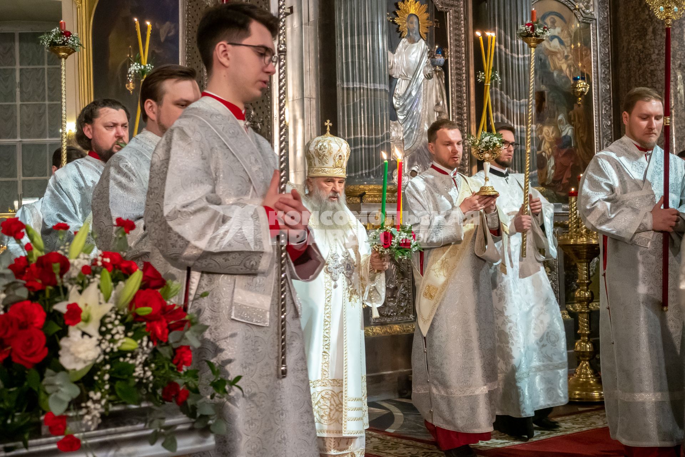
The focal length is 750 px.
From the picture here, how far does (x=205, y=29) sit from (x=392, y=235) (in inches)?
79.4

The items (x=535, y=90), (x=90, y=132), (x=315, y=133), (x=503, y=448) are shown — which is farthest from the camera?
(x=535, y=90)

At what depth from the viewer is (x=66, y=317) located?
5.32 feet

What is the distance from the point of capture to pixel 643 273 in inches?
165

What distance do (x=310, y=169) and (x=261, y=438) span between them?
2801 millimetres

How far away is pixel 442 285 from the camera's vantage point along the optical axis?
486 centimetres

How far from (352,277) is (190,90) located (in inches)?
74.0

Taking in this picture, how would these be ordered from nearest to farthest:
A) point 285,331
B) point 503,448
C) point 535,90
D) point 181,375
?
1. point 181,375
2. point 285,331
3. point 503,448
4. point 535,90

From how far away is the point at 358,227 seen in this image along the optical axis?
186 inches

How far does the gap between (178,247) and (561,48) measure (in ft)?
28.3

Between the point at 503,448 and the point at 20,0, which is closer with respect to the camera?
the point at 503,448

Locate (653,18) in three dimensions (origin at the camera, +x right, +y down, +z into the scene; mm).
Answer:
(3872, -2612, 9344)

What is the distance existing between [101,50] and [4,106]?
317 cm

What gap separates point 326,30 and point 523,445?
439cm

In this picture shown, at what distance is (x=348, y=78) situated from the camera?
23.9ft

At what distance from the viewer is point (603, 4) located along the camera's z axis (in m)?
10.0

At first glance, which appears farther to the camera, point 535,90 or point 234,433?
point 535,90

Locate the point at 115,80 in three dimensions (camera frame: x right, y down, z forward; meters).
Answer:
(-2.35, -1.52, 7.75)

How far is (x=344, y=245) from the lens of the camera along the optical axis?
4.59m

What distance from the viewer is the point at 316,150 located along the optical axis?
15.3 ft

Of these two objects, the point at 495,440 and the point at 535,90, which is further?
the point at 535,90

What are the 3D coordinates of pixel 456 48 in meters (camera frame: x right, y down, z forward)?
(1.29, -2.04, 8.50)

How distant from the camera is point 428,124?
8164 millimetres
